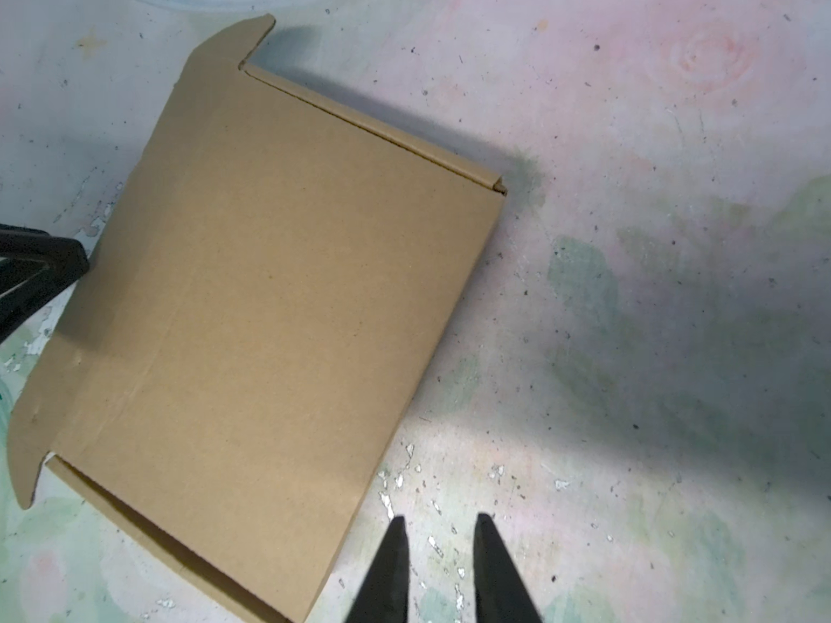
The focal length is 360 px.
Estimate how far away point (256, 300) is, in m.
0.165
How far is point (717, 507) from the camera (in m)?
0.171
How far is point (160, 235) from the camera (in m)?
0.174
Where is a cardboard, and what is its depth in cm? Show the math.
Pixel: (221, 386)
Edge pixels: (144, 545), (359, 113)
Span in pixels = sqrt((359 - 144)**2 + (545 - 113)**2) = 483 px
Real span ~ 20.6 cm
Depth = focal length * real span / span in pixels = 360 * 20.6 / 483 = 15.4 cm
